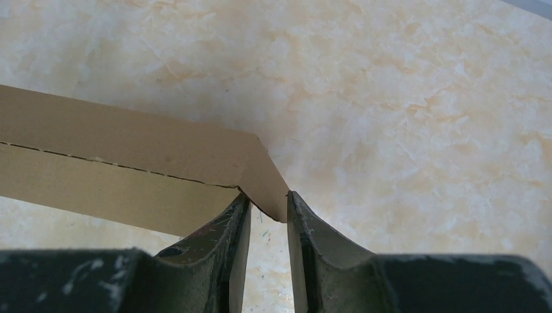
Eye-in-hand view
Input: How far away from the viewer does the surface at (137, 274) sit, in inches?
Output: ~1.4in
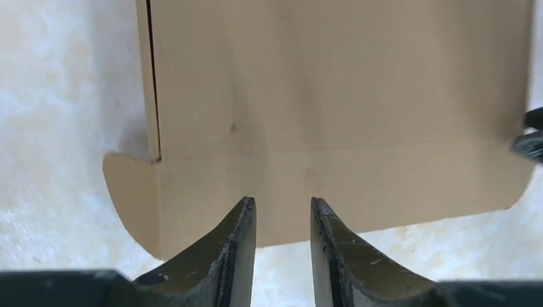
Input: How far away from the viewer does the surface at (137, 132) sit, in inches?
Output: ~9.9in
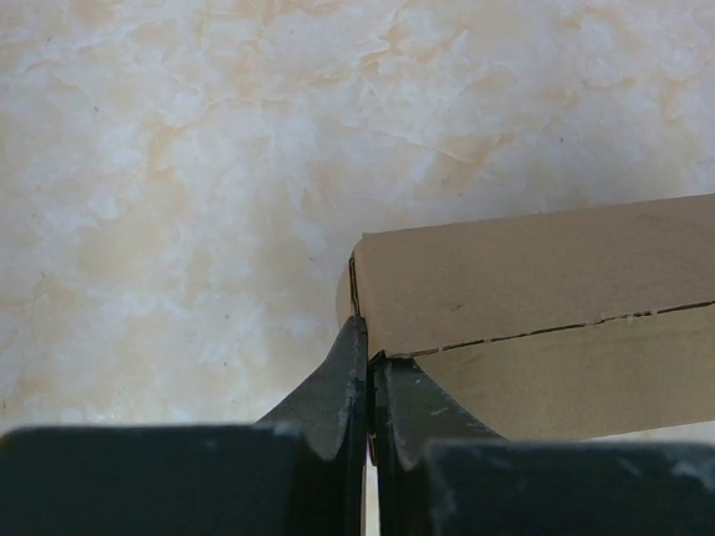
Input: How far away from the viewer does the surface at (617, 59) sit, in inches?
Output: ~14.7in
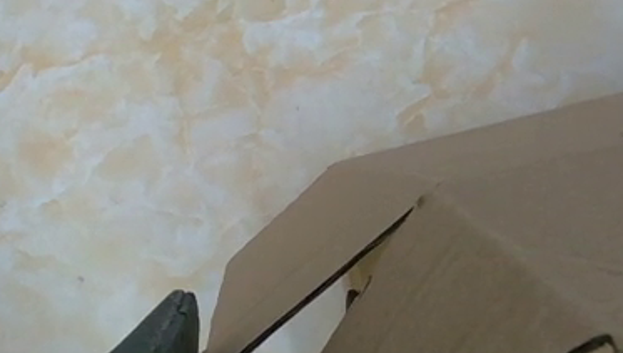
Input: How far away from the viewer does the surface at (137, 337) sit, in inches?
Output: ~4.5in
